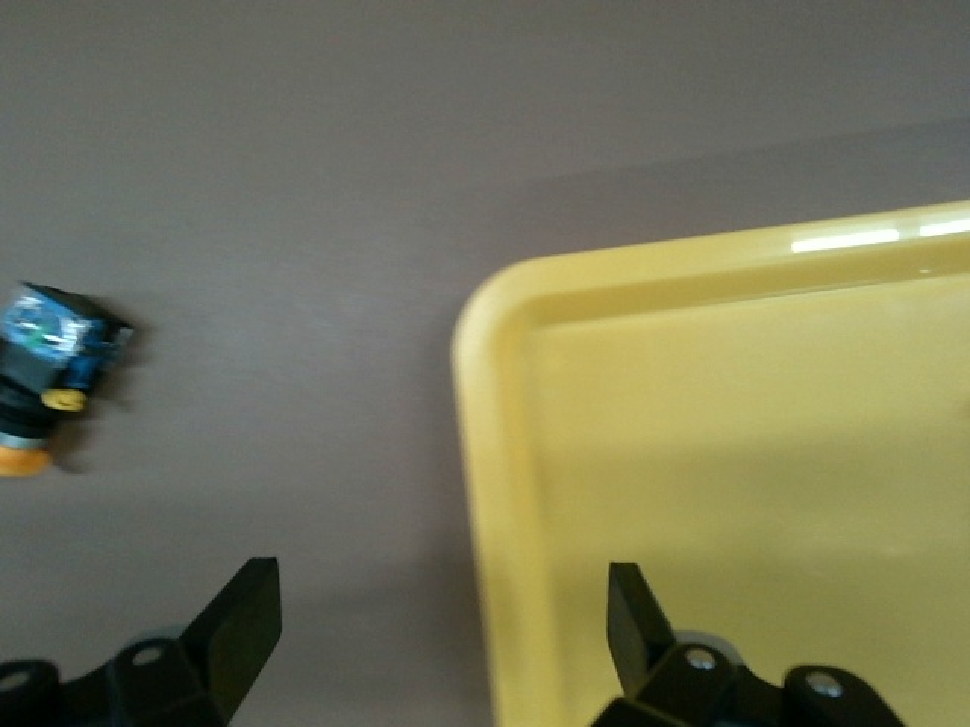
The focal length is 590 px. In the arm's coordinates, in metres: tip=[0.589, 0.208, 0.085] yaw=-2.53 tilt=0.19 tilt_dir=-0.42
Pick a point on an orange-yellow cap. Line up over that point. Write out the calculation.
Orange-yellow cap: at (18, 462)
Where the gripper would land: (474, 530)
Gap right in the picture ~ -0.201 m
Gap up in the picture ~ 0.025 m
Picture right, in the arm's axes = (cos(yaw), sin(yaw)) = (cos(-2.53), sin(-2.53)) = (-0.819, -0.574)
Picture up, in the arm's axes = (-sin(yaw), cos(yaw)) = (0.574, -0.819)
Move = gap right * picture right + gap up * picture up = -0.201 * (-0.819, -0.574) + 0.025 * (0.574, -0.819) = (0.179, 0.095) m
New position = tip + move = (0.589, 0.208) + (0.179, 0.095) = (0.768, 0.303) m
Distance to move = sqrt(0.179**2 + 0.095**2) = 0.203 m
Already lined up (within 0.02 m)? 0.203 >= 0.02, so no
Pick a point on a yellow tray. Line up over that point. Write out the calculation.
Yellow tray: at (725, 412)
Where the gripper would land: (474, 530)
Gap right in the picture ~ 0.102 m
Gap up in the picture ~ 0.042 m
Picture right, in the arm's axes = (cos(yaw), sin(yaw)) = (cos(-2.53), sin(-2.53)) = (-0.819, -0.574)
Picture up, in the arm's axes = (-sin(yaw), cos(yaw)) = (0.574, -0.819)
Move = gap right * picture right + gap up * picture up = 0.102 * (-0.819, -0.574) + 0.042 * (0.574, -0.819) = (-0.059, -0.093) m
New position = tip + move = (0.589, 0.208) + (-0.059, -0.093) = (0.530, 0.115) m
Distance to move = sqrt((-0.059)**2 + (-0.093)**2) = 0.110 m
Already lined up (within 0.02 m)? 0.110 >= 0.02, so no
